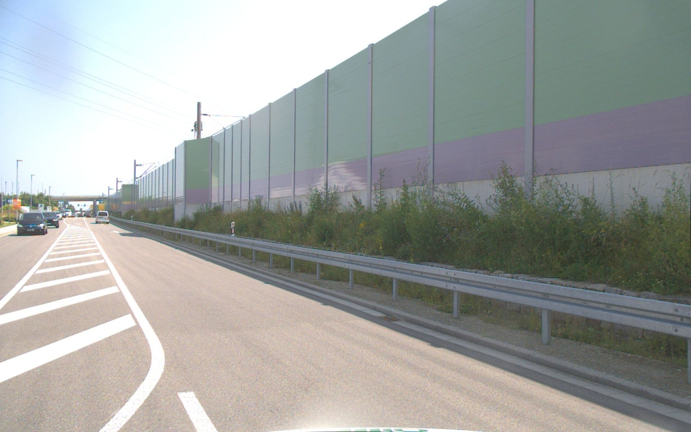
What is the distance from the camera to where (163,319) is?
8690 millimetres

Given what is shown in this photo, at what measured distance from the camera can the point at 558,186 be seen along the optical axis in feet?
38.0

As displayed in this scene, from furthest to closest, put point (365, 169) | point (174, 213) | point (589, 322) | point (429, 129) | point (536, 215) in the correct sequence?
point (174, 213) > point (365, 169) > point (429, 129) > point (536, 215) > point (589, 322)

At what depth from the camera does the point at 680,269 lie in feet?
25.7

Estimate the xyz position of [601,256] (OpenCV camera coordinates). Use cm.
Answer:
(402, 68, 934)

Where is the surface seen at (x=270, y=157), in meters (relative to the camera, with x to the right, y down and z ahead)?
(-4.04, -2.62, 29.15)

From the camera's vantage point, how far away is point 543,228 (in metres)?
10.3

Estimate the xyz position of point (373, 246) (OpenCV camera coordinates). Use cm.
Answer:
(61, 90, 1594)

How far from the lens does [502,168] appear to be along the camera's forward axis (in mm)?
10944

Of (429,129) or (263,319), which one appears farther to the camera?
(429,129)

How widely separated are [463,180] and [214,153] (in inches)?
1175

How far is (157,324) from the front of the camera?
8357 mm

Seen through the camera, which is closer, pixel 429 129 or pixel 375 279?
pixel 375 279

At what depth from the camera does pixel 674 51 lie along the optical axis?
934 cm

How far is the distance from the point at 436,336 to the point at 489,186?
20.9ft

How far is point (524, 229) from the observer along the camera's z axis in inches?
424

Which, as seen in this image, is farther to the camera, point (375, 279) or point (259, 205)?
point (259, 205)

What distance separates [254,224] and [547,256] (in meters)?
18.9

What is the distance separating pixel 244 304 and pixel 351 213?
8951mm

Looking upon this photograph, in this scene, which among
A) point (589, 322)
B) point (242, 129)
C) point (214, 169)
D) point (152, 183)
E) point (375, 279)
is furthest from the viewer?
point (152, 183)

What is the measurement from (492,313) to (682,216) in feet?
10.6

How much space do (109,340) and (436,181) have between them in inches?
398

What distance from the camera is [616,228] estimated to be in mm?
8898
